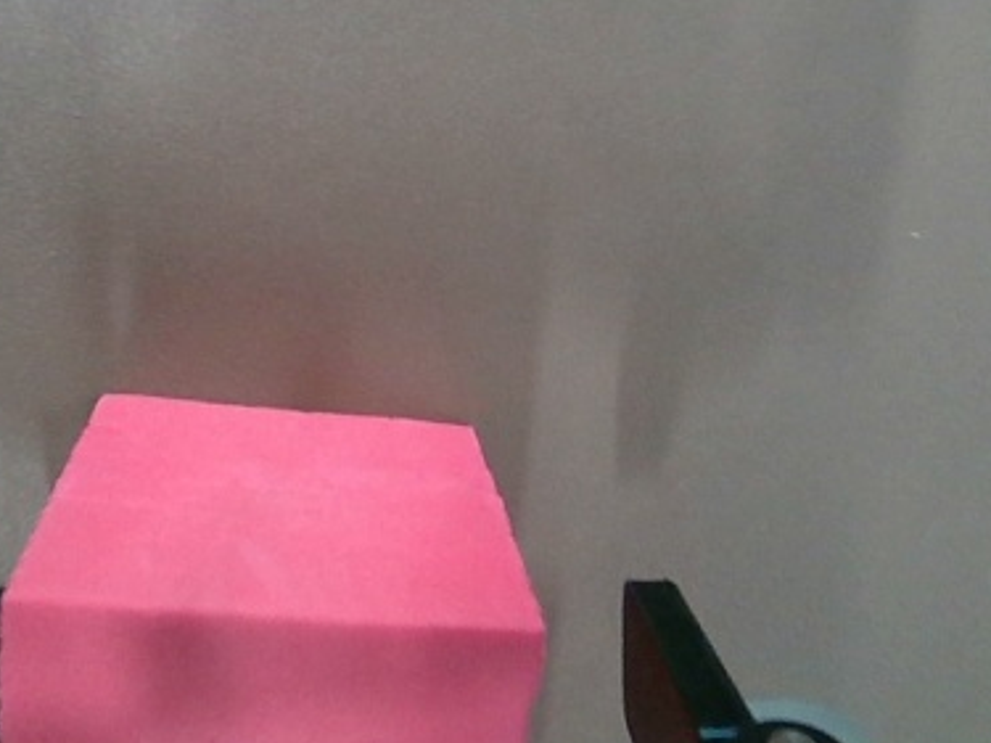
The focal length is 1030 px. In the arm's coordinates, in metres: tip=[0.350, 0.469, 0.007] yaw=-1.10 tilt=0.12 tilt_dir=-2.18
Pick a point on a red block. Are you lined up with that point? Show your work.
Red block: at (278, 649)
Where the gripper would land: (322, 565)
Offset right in the picture ≈ -0.005 m
Offset up in the picture ≈ 0.028 m (measured in the arm's xy plane; from this camera angle, the point appears below the landing spot)
Picture right, in the arm's axes = (cos(yaw), sin(yaw)) = (cos(-1.10), sin(-1.10)) = (0.454, -0.891)
Picture up, in the arm's axes = (-sin(yaw), cos(yaw)) = (0.891, 0.454)
Move = offset right × picture right + offset up × picture up = -0.005 × (0.454, -0.891) + 0.028 × (0.891, 0.454) = (0.023, 0.017) m
Target = tip + move = (0.350, 0.469) + (0.023, 0.017) = (0.373, 0.486) m
Distance to move = √(0.023² + 0.017²) = 0.029 m
Lined up (within 0.02 m)? 0.029 ≥ 0.02, so no
